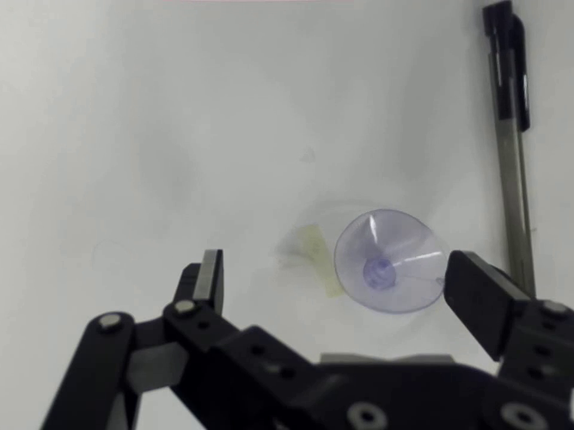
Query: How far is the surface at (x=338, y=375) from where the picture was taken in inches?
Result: 3.2 inches
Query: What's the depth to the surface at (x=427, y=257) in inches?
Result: 7.2 inches
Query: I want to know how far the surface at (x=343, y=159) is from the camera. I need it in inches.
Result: 6.7 inches
